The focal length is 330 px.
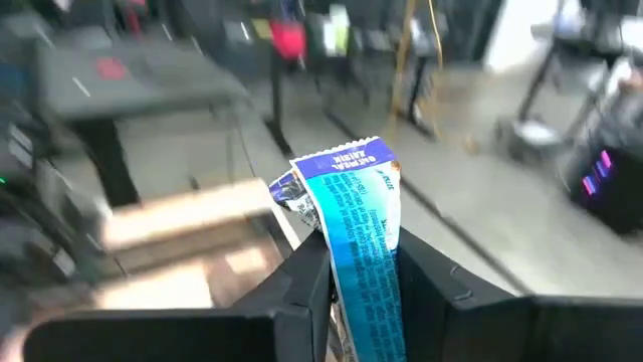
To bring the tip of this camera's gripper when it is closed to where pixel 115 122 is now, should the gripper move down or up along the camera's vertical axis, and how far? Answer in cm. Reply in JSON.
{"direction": "up", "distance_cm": 17.2}

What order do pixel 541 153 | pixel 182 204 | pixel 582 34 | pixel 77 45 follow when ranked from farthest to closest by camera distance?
pixel 541 153
pixel 582 34
pixel 77 45
pixel 182 204

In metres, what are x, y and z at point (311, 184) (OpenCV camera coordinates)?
(-0.004, 0.001, 0.096)

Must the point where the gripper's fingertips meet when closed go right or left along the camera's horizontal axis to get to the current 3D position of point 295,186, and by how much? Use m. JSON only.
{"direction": "left", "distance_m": 0.020}

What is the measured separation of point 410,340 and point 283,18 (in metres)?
2.552

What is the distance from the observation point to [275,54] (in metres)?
2.456

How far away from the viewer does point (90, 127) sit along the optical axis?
780 millimetres

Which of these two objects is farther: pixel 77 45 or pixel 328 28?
pixel 328 28

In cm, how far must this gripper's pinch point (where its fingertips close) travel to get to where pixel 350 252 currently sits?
2.2

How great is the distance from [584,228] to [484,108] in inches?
83.15

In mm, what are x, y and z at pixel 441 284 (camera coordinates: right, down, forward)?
(23, 20, 65)

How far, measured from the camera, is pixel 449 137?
3.189m

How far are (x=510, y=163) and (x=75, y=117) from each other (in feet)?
10.098

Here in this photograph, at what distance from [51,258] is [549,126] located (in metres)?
3.878

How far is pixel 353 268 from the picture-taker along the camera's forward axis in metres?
0.087

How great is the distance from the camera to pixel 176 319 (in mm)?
34

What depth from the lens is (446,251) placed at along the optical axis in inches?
75.33

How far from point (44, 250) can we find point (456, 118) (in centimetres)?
372.7

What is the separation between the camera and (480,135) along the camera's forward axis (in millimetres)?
3289

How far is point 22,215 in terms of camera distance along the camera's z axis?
17.35 inches

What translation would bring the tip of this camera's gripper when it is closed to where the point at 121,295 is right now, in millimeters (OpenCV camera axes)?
(-352, 169, 428)

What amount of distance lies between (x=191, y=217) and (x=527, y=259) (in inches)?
77.24

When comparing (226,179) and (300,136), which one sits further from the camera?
(300,136)

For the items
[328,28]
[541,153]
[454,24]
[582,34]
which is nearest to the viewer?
[328,28]

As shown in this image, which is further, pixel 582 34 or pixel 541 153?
pixel 541 153

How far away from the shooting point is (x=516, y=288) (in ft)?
5.694

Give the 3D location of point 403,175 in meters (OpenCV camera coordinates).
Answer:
(0.604, -0.054, 2.555)
